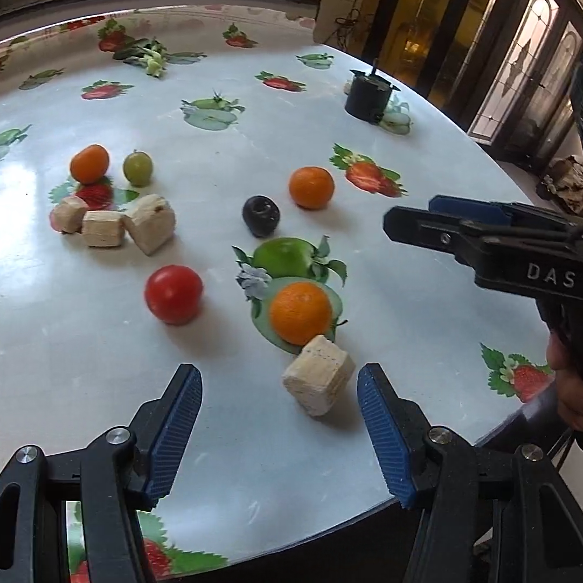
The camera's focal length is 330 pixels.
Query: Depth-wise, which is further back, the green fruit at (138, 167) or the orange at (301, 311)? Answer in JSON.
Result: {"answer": "green fruit"}
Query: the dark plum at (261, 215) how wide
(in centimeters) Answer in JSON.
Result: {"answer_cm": 2.5}
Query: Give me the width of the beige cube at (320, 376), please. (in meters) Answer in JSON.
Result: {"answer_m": 0.028}
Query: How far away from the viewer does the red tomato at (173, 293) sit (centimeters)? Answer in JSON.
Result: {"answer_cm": 16.5}
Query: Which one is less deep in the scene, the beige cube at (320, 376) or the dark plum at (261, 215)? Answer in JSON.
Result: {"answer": "beige cube"}
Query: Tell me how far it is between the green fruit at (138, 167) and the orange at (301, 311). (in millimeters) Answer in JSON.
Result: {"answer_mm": 173}
